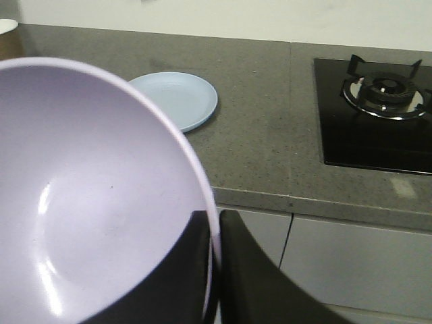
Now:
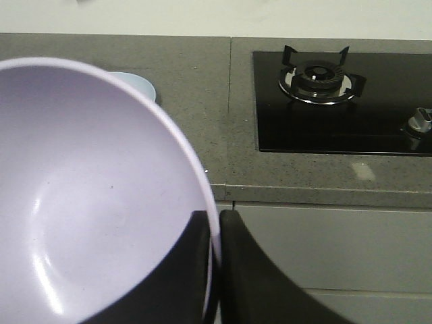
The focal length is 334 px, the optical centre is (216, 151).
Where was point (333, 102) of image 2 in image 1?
[402, 118]
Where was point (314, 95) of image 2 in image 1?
[383, 109]
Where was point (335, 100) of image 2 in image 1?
[404, 115]
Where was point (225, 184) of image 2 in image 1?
[288, 195]
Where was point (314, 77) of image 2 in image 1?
[383, 89]
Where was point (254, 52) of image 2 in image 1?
[315, 60]
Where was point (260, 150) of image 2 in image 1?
[325, 162]
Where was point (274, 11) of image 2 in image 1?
[339, 18]
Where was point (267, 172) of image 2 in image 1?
[333, 187]
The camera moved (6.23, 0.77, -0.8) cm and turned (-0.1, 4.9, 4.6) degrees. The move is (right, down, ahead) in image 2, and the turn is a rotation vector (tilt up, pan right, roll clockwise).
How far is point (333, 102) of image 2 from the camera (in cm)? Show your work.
Same point in image 1: (402, 118)
Lens distortion: small
Without the rotation = (402, 118) rotated by (0.1, -4.9, -4.6) degrees = (363, 106)
Parallax in x = 363 - 333 = 30 px
Pixels from centre = 363 - 216 = 147 px
Depth = (focal length × move right - pixels from centre × move ahead) / parallax = (334 × 6.23 - 147 × (-0.8)) / 30 = (2080.82 - (-117.6)) / 30 = 2198.42 / 30 = 73.3 cm
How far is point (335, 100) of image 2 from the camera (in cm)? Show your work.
Same point in image 1: (404, 115)
Lens distortion: small
Without the rotation = (404, 115) rotated by (0.1, -4.9, -4.6) degrees = (365, 103)
Parallax in x = 365 - 335 = 30 px
Pixels from centre = 365 - 216 = 149 px
Depth = (focal length × move right - pixels from centre × move ahead) / parallax = (334 × 6.23 - 149 × (-0.8)) / 30 = (2080.82 - (-119.2)) / 30 = 2200.02 / 30 = 73.3 cm
